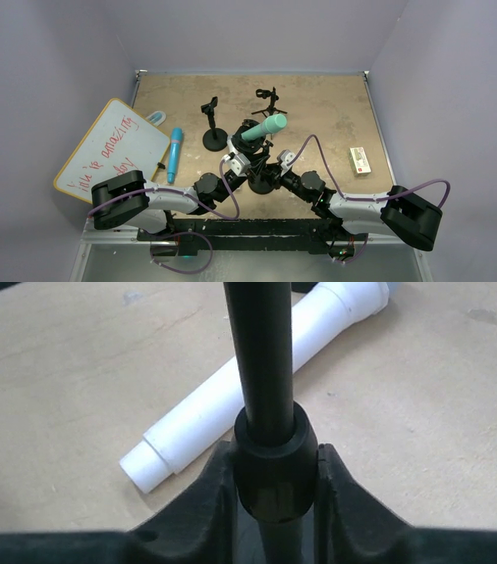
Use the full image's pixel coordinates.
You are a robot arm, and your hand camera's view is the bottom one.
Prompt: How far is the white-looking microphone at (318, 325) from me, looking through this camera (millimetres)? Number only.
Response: 281

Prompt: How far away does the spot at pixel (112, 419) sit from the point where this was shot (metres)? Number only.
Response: 0.303

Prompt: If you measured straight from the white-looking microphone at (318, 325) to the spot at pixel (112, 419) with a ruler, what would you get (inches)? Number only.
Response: 5.9

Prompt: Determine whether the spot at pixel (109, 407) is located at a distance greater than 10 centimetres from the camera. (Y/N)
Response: Y.

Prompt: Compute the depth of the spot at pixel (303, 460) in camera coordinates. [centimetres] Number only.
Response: 11.6

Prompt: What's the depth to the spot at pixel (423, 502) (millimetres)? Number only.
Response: 246

